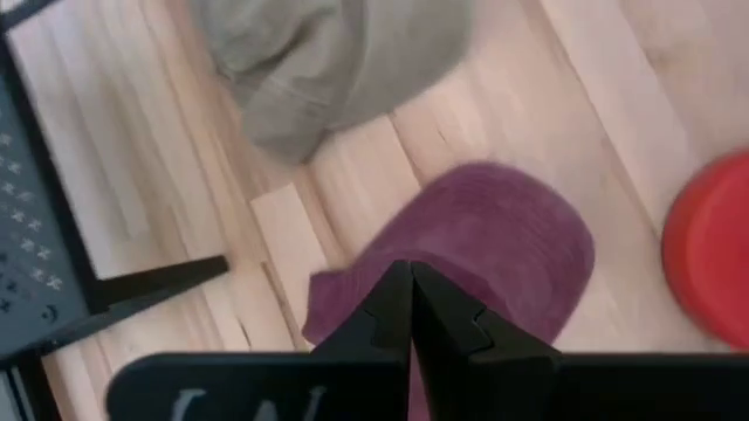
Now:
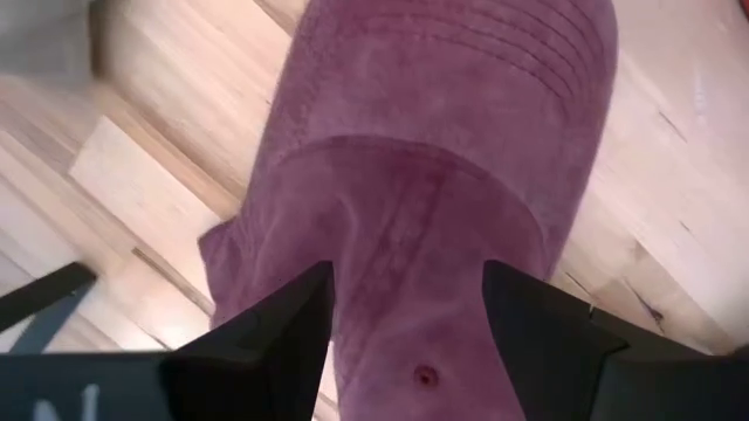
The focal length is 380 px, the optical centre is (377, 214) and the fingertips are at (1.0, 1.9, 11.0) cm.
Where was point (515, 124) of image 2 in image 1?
[529, 287]
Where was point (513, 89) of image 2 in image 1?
[532, 269]
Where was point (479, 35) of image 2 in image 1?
[525, 237]
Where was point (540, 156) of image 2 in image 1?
[536, 310]
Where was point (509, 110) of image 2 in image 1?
[527, 278]
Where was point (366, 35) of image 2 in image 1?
[470, 213]
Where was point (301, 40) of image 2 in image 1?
[430, 195]
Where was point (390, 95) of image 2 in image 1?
[471, 246]
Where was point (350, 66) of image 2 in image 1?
[455, 223]
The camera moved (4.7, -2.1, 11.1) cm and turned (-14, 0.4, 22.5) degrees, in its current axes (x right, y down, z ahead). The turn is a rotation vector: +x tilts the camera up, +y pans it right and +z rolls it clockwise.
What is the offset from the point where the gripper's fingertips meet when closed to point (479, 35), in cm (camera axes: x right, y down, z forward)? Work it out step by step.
Match in image 1: (525, 237)
Lens distortion: small
Corrected for the turn = (525, 237) rotated by (14, -0.4, -22.5) degrees = (506, 85)
Disparity in y = 85 - 35 = 50 px
Pixels from centre = 85 - 214 = -129 px
Depth = (focal length * move down - pixels from centre * move ahead) / disparity = (380 * (-2.1) - (-129) * 11.1) / 50 = (-798 - (-1431.9)) / 50 = 633.9 / 50 = 12.7 cm
Right of the camera = (x - centre x) * depth / focal length = (479 - 377) * 12.7 / 380 = 3.4 cm
Down from the camera = (y - centre y) * depth / focal length = (35 - 214) * 12.7 / 380 = -6.0 cm
Offset = (right, down, depth) - fingertips = (3.4, -6.0, 12.7) - (1.0, 1.9, 11.0) = (2.4, -7.9, 1.7) cm
Between the fingers? no
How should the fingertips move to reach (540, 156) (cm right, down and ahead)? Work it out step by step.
Match in image 1: (536, 310)
Lens distortion: small
Corrected for the turn = (536, 310) rotated by (14, -0.4, -22.5) degrees = (538, 151)
Disparity in y = 151 - 156 = -5 px, too small to triangulate
Depth by eye ~ 14.6 cm
Right of the camera = (x - centre x) * depth / focal length = (540 - 377) * 14.6 / 380 = 6.3 cm
Down from the camera = (y - centre y) * depth / focal length = (156 - 214) * 14.6 / 380 = -2.2 cm
Offset = (right, down, depth) - fingertips = (6.3, -2.2, 14.6) - (1.0, 1.9, 11.0) = (5.3, -4.1, 3.6) cm
Between the fingers? no
